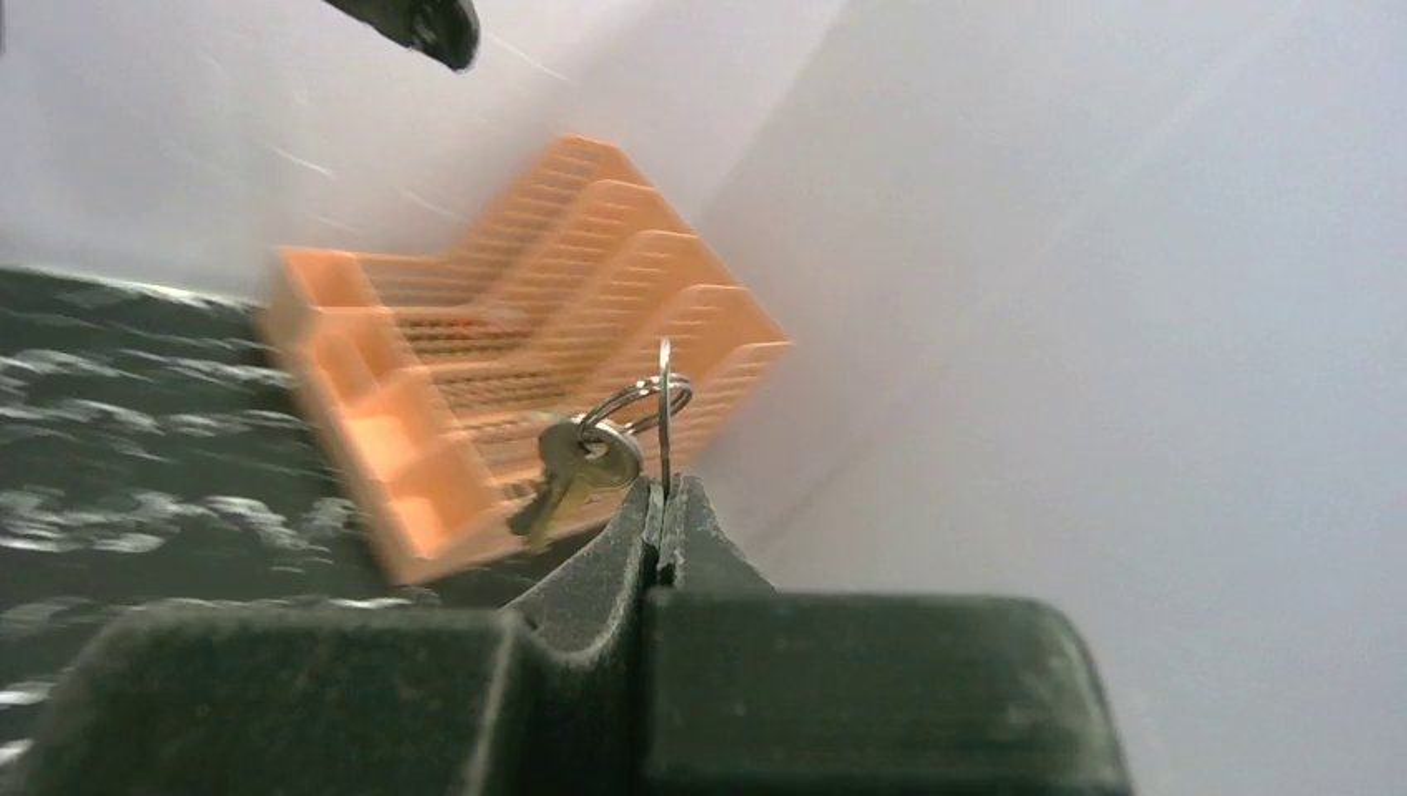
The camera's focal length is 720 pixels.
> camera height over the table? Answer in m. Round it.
0.53 m
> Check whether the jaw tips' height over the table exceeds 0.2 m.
Yes
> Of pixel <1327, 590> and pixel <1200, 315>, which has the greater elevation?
Pixel <1200, 315>
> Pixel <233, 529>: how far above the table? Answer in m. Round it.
0.00 m
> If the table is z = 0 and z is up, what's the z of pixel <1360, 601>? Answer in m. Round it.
0.45 m
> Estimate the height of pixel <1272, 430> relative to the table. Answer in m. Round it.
0.50 m
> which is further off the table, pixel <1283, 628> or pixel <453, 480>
Pixel <1283, 628>
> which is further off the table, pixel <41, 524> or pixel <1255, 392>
Pixel <1255, 392>
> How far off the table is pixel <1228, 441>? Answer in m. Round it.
0.47 m
